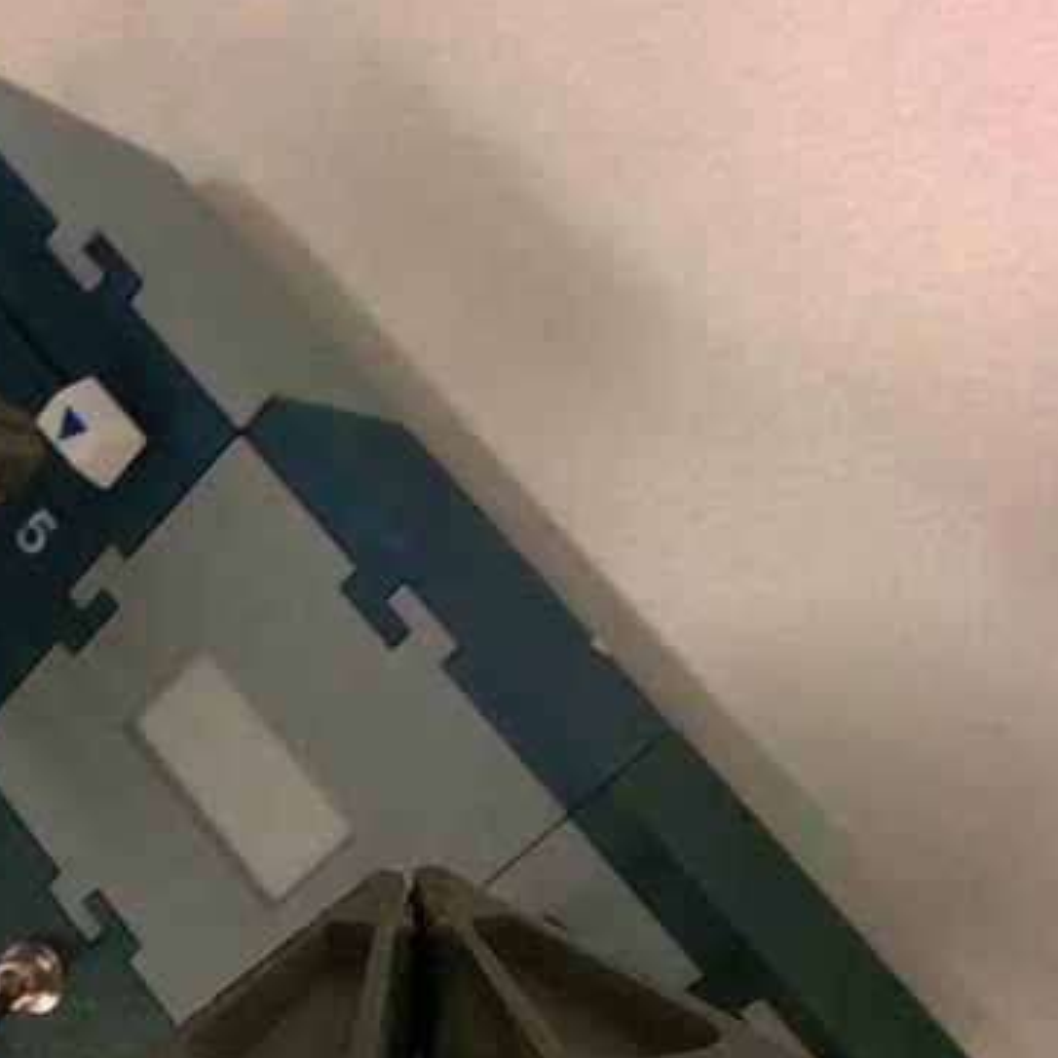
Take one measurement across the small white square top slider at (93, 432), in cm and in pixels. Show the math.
Actual span ≈ 2.0 cm
Opposite edges: (55, 394), (127, 466)
Apparent span = √((127 − 55)² + (466 − 394)²) = 102 px
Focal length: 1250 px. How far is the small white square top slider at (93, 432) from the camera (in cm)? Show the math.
Depth = focal length × actual span ÷ apparent span = 1250 × 2.0 ÷ 102 = 24.5 cm
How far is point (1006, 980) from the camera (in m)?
0.279
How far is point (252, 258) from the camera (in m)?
0.324
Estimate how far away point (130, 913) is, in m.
0.271
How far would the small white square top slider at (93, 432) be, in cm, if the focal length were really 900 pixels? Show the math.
Depth = focal length × actual span ÷ apparent span = 900 × 2.0 ÷ 102 = 17.6 cm
